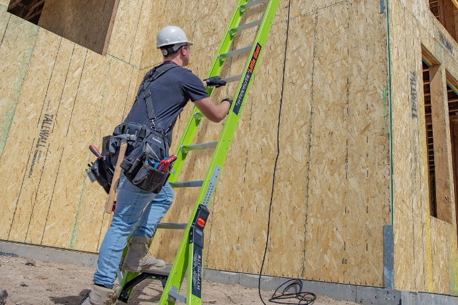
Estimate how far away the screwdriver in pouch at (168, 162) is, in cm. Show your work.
Opposite edges: (175, 155), (160, 170)
Real size: about 12.7 cm
Apparent size = sqrt((175 - 160)^2 + (170 - 155)^2) = 21 px
Focal length: about 400 px
Distance = focal length * real size / apparent size = 400 * 12.7 / 21 = 241.9 cm
